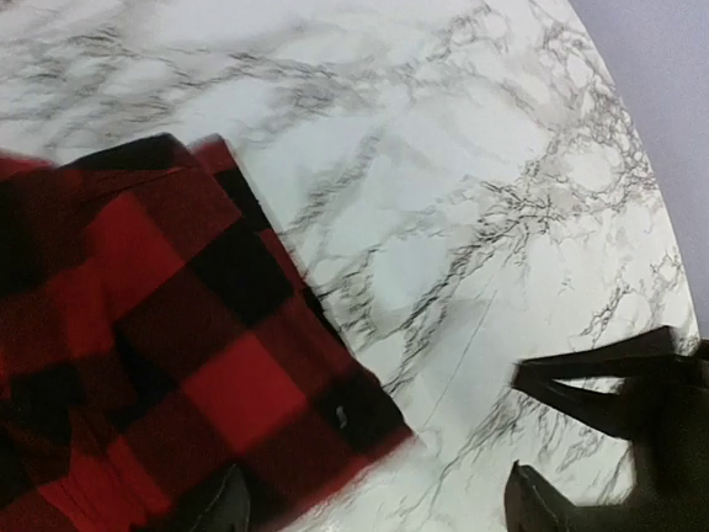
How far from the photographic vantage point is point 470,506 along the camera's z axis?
0.855ft

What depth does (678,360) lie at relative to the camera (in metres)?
0.144

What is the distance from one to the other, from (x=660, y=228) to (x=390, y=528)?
1.461 feet

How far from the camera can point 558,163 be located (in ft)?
1.110

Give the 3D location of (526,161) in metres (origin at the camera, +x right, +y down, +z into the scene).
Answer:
(0.143, -0.088, 0.321)

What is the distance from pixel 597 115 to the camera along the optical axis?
0.381 meters

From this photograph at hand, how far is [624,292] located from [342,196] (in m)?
0.306

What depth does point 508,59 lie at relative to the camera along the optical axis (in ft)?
1.098

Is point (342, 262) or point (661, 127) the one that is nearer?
point (342, 262)

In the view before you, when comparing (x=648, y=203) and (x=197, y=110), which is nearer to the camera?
(x=197, y=110)

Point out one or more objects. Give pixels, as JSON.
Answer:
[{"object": "flannel", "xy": [154, 367]}]

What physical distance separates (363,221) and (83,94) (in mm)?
194

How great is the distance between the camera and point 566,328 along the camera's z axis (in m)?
0.316

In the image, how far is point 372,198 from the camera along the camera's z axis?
26.2 cm

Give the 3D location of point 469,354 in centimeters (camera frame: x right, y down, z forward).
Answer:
(7.9, 6.1, 27.5)

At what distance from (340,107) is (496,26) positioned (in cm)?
20.6

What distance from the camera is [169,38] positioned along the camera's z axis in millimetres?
223

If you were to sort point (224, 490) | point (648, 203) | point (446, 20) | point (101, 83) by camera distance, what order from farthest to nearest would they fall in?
point (648, 203) → point (446, 20) → point (101, 83) → point (224, 490)
